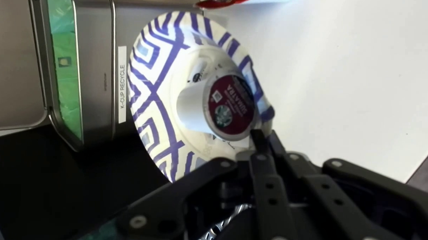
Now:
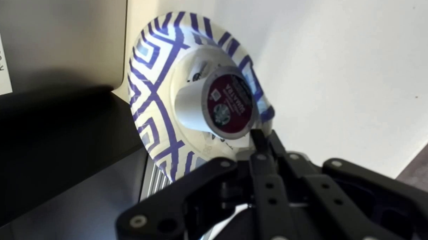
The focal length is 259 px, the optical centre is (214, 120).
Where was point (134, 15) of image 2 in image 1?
hidden
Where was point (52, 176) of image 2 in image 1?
[147, 179]
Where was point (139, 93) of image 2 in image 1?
moved
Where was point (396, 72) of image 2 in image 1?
[392, 117]
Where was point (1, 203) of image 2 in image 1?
[120, 193]
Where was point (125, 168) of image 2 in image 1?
hidden
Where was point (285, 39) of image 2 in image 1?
[312, 90]
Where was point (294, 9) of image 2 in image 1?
[318, 70]
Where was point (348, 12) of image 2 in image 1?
[356, 75]
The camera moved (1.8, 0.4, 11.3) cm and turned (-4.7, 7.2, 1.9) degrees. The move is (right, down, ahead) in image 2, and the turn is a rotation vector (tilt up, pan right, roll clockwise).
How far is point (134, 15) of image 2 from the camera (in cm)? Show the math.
Match in image 1: hidden, so can't triangulate
Depth by eye ≈ 33.9 cm
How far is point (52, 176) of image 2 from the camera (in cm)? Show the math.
Match in image 1: (147, 179)
Lens distortion: small
With the camera's turn undone = (147, 179) rotated by (4.7, -7.2, -1.9) degrees = (114, 162)
Disparity in x = 114 - 52 = 62 px
Pixels from centre = 114 - 214 = -100 px
Depth = (focal length · move right - pixels from centre · move ahead) / disparity = (259 · 1.8 - (-100) · 11.3) / 62 = (466.2 - (-1130)) / 62 = 1596.2 / 62 = 25.7 cm
